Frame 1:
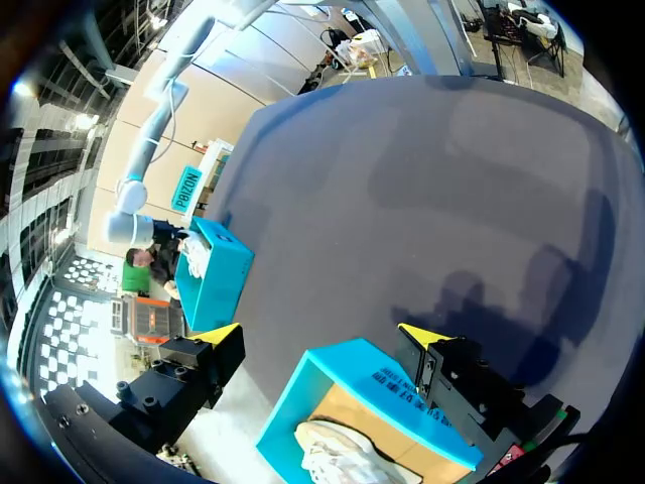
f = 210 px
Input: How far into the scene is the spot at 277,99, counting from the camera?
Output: Approximately 199.6 centimetres.
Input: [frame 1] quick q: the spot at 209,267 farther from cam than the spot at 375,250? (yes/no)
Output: Yes
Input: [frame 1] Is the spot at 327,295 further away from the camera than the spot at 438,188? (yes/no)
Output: Yes
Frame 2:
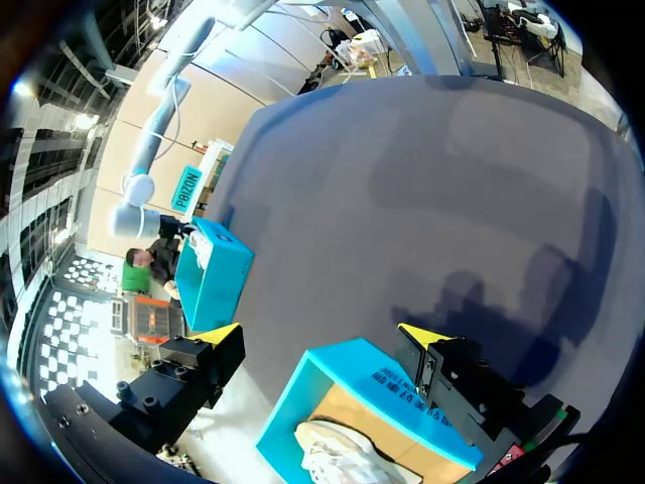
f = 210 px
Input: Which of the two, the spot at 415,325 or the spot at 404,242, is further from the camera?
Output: My answer is the spot at 404,242.
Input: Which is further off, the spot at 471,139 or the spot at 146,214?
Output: The more distant is the spot at 146,214.
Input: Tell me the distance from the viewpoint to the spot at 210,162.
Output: 160.8 centimetres from the camera.
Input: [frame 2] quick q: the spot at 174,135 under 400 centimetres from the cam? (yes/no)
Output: Yes
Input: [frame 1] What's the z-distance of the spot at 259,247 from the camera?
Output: I'd estimate 62.3 centimetres.
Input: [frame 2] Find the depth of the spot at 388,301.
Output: Somewhere near 34.3 centimetres.
